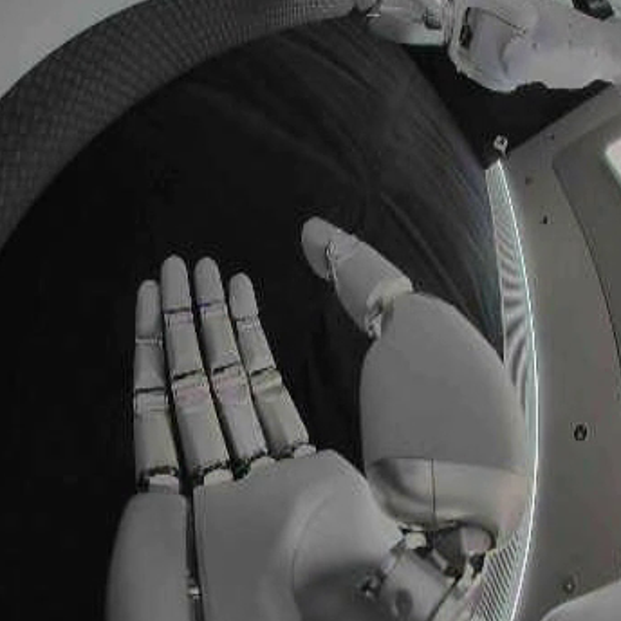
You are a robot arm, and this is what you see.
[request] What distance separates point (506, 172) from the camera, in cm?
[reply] 220.5
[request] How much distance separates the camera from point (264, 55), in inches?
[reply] 33.2
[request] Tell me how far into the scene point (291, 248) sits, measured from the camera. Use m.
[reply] 0.719
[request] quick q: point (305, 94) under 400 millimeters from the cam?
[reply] No.
